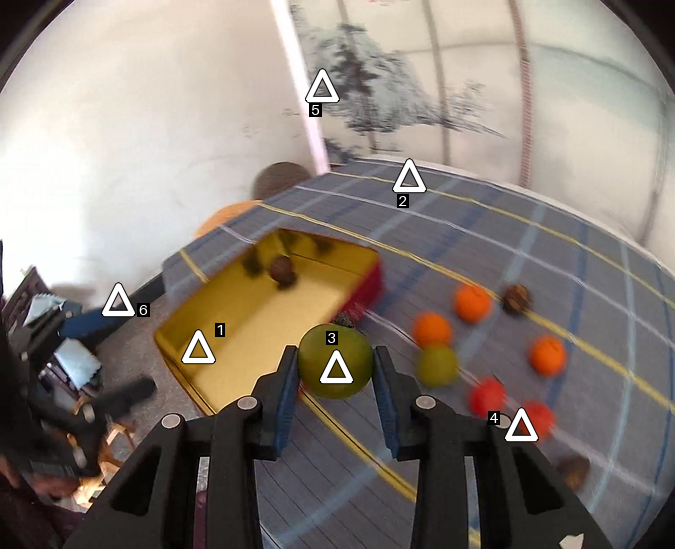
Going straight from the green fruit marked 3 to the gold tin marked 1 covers 25.8cm.
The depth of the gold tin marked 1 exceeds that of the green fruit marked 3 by 18.6cm.
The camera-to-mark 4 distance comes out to 14.0cm.
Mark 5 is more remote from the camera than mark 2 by 74.0cm.
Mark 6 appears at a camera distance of 132.8cm.
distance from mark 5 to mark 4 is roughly 183.6cm
